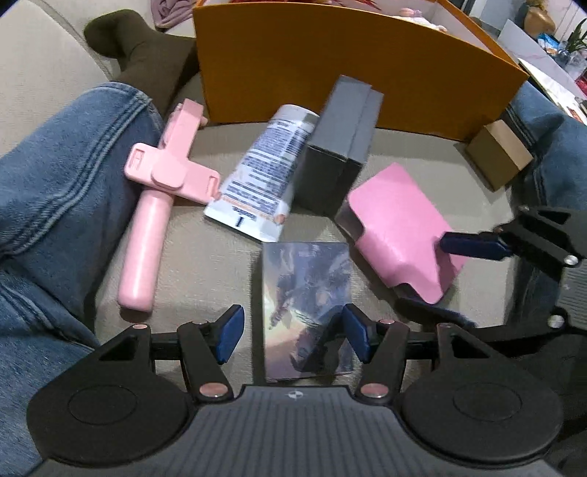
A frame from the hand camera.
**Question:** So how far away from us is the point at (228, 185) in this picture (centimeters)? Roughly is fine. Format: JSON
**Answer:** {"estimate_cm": 19}

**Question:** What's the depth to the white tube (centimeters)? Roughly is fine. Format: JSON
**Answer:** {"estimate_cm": 19}

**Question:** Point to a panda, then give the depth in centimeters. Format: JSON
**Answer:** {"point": null, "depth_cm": null}

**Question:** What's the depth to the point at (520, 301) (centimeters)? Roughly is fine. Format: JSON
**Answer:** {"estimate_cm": 19}

